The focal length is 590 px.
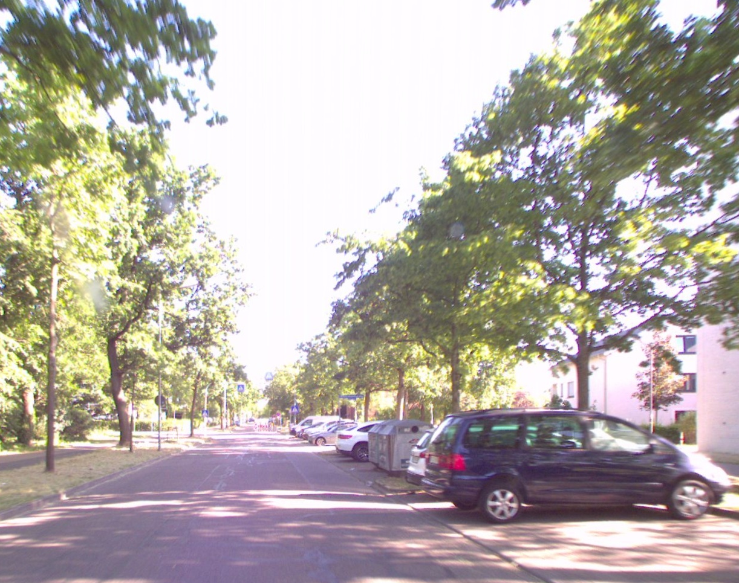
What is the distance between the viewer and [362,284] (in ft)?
49.6

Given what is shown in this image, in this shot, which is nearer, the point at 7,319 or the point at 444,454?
the point at 444,454

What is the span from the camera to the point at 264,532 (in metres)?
7.49

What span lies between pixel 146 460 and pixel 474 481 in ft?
56.5

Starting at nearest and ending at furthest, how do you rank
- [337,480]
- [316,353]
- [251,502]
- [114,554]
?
1. [114,554]
2. [251,502]
3. [337,480]
4. [316,353]

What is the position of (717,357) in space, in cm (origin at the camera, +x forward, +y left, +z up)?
(3062, -1561, -332)

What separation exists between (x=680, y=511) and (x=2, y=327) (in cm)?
2468

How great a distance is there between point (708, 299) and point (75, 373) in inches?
1564

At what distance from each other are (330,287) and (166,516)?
7727 mm

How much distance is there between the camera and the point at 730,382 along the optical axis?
1156 inches

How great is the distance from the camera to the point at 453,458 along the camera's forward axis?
9.09 metres

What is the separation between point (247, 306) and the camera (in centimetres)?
3689

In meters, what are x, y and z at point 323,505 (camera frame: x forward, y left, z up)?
(10.20, 0.83, -3.80)

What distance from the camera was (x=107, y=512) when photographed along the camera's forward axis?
30.7ft

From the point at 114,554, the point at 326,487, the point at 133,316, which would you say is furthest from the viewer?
the point at 133,316

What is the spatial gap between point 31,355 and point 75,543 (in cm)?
2271

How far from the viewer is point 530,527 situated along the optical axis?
860 cm

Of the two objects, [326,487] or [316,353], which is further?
[316,353]

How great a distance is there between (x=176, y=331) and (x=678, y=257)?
2665 cm

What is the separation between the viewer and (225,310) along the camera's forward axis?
3183 cm

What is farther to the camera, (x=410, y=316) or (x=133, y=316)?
(x=133, y=316)

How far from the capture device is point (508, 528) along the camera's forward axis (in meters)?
8.50

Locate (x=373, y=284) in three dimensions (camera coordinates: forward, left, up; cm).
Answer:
(1585, 1, 13)
